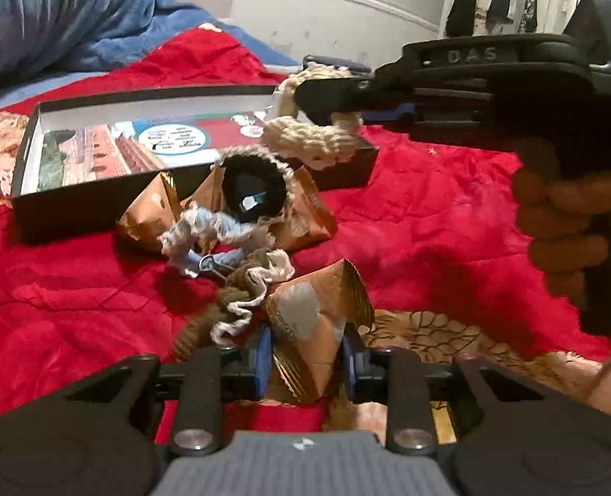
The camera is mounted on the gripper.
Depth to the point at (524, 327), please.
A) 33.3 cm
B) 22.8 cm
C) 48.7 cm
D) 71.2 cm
B)
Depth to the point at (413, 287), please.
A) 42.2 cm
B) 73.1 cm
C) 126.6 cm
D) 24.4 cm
D)
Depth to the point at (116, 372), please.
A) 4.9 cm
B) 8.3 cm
B)
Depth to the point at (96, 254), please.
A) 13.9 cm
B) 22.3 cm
B)
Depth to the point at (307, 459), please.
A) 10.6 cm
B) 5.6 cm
B)
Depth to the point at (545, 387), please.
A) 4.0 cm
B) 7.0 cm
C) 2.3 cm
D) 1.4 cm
B)
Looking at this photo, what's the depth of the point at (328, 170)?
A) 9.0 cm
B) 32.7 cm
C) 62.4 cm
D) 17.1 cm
B)
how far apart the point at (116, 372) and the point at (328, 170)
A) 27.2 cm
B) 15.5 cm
A)
